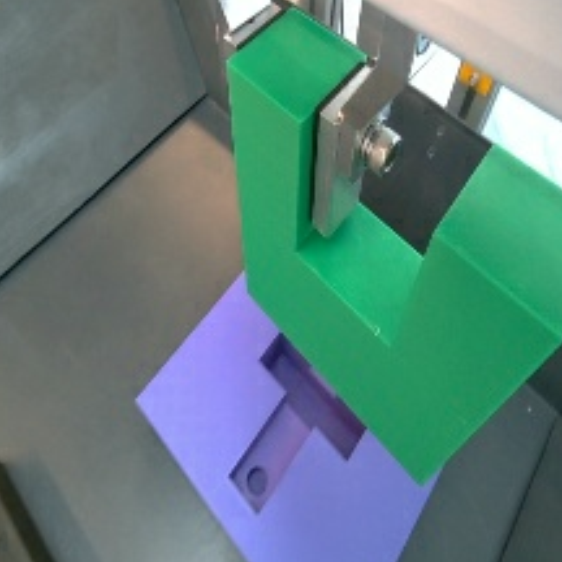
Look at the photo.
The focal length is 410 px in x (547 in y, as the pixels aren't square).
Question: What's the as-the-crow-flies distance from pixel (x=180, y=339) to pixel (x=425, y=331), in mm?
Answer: 367 mm

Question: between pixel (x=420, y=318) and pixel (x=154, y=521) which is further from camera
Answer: pixel (x=154, y=521)

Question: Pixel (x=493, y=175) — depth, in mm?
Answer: 101 mm

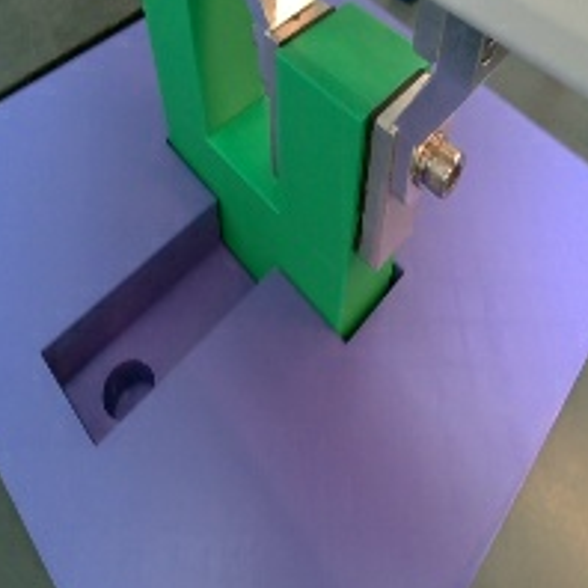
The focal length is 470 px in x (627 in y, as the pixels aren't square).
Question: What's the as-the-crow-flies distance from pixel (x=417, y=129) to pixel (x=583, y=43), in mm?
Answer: 48 mm

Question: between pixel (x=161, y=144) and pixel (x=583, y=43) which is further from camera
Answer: pixel (x=161, y=144)

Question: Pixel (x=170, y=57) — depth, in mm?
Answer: 169 mm

